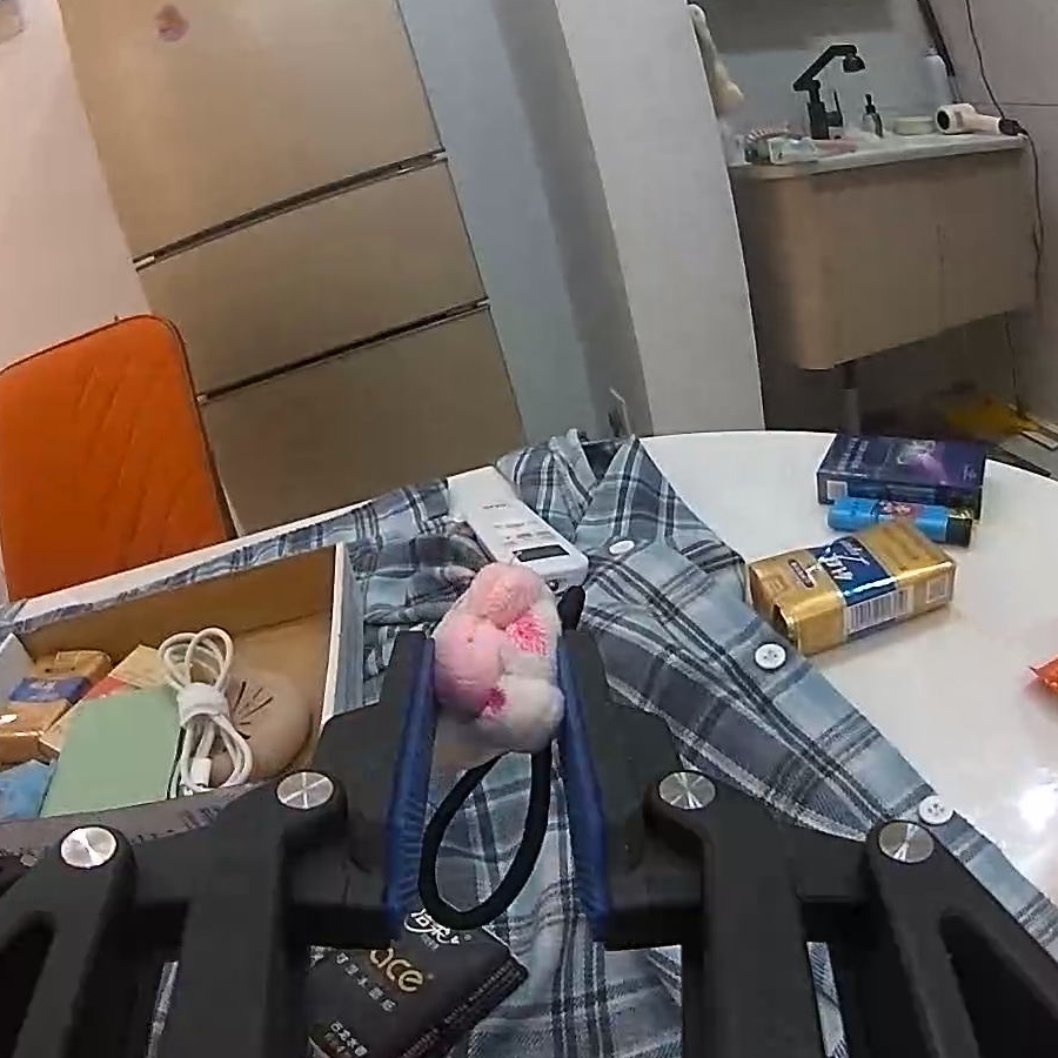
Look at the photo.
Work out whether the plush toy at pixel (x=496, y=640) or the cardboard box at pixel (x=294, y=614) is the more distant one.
The cardboard box

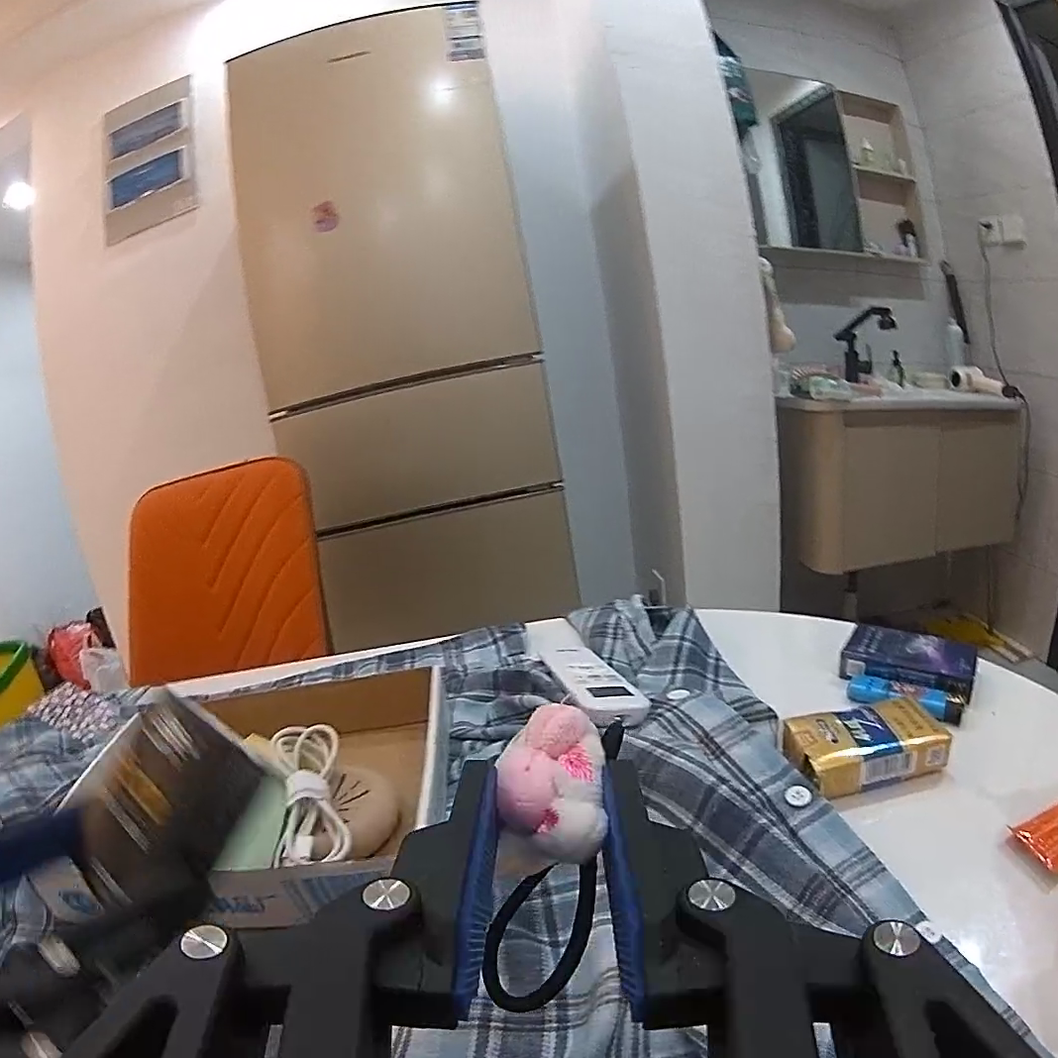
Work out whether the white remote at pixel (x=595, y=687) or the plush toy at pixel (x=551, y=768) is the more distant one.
The white remote

